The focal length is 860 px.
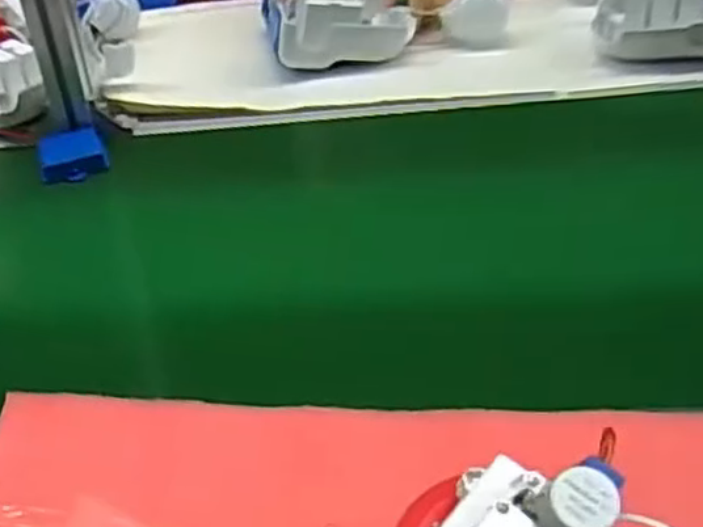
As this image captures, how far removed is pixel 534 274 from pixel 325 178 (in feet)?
0.86

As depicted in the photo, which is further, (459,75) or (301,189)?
(301,189)

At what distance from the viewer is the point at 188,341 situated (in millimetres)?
1015

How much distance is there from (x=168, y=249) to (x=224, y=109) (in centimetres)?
20.5

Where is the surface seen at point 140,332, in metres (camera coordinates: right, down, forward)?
(-0.251, 0.081, 1.002)

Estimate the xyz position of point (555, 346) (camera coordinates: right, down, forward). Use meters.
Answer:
(0.198, 0.085, 0.906)

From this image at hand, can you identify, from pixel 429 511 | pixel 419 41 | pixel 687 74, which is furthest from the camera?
pixel 419 41

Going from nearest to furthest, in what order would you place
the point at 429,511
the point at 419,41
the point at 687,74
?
1. the point at 429,511
2. the point at 687,74
3. the point at 419,41

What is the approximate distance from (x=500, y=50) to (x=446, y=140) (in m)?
0.11

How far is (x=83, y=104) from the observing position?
32.78 inches

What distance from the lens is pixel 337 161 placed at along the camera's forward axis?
1.03m

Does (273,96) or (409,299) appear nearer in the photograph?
(273,96)

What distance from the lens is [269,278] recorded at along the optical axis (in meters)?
1.04

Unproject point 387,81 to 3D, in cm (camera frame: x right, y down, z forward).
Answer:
(3.2, -18.1, 90.1)

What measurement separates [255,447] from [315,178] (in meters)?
0.59

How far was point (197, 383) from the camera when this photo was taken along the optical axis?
101.3cm

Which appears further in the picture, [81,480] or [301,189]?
[301,189]

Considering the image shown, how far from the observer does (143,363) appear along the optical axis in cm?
100.3

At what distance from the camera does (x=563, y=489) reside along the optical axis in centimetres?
31.4

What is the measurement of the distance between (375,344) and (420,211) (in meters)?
0.16

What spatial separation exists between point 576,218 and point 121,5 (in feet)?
1.88

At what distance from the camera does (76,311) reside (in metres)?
0.97

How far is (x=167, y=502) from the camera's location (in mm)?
451
